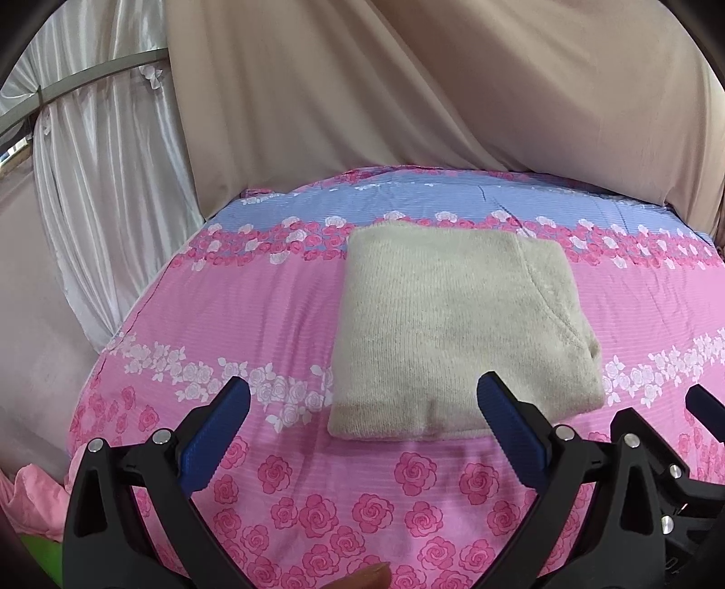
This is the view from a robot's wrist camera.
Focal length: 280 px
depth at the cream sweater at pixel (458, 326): 8.7 inches
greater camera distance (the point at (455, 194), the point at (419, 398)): the point at (455, 194)
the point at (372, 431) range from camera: 7.5 inches
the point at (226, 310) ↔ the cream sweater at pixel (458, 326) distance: 11.6 inches
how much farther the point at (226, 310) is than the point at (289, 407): 3.7 inches
